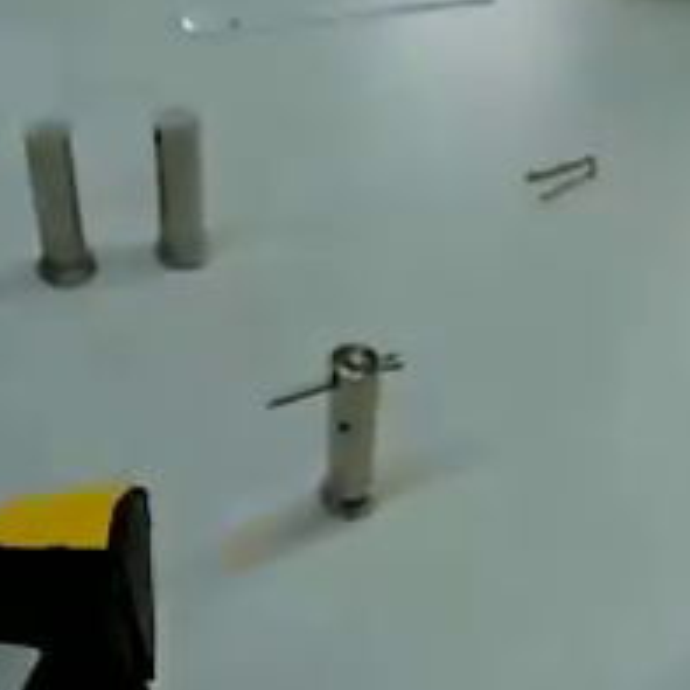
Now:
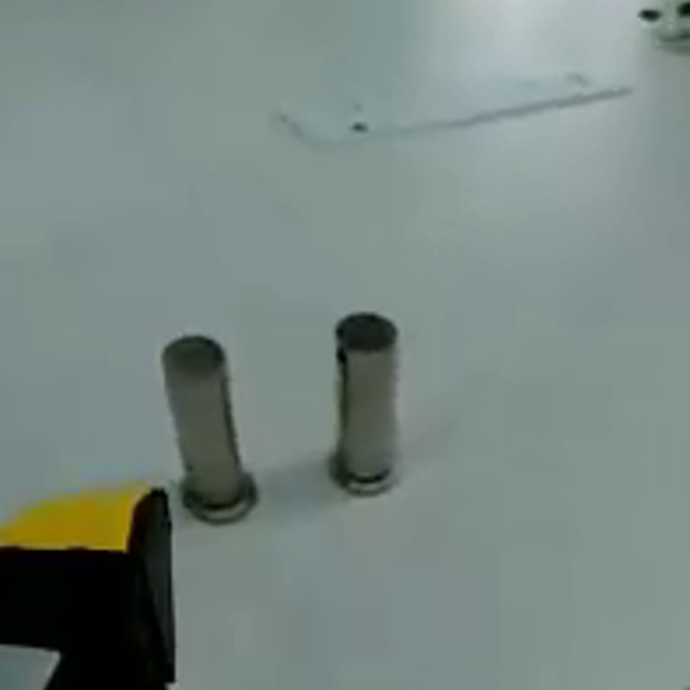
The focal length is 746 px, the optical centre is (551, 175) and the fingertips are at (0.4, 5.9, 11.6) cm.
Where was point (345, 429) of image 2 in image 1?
[165, 213]
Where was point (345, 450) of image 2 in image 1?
[166, 233]
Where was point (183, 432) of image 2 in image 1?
[41, 212]
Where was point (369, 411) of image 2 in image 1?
[181, 190]
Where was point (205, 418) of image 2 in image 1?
[56, 197]
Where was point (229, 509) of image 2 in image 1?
[72, 273]
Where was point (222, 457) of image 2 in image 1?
[68, 231]
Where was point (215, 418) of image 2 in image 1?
[63, 196]
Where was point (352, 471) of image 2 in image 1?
[173, 251]
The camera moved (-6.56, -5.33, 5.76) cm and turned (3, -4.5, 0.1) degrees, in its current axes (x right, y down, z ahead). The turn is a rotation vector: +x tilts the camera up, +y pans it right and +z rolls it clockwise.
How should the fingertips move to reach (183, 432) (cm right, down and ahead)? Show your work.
Same point in image 1: (41, 212)
Lens distortion: too large to triangulate
Depth by eye ≈ 19.0 cm
Right of the camera ≈ -10.8 cm
Down from the camera ≈ 7.5 cm
Offset = (right, down, depth) − fingertips = (-10.8, 7.5, 19.0) − (0.4, 5.9, 11.6) = (-11.2, 1.6, 7.4) cm
Is that point where the fingertips would close? no
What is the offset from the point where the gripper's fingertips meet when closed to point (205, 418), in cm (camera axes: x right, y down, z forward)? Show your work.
Same point in image 1: (56, 197)
Lens distortion: too large to triangulate
Depth by eye ≈ 18.9 cm
Right of the camera ≈ -9.9 cm
Down from the camera ≈ 7.0 cm
Offset = (right, down, depth) − fingertips = (-9.9, 7.0, 18.9) − (0.4, 5.9, 11.6) = (-10.3, 1.1, 7.3) cm
Is that point where the fingertips would close? no
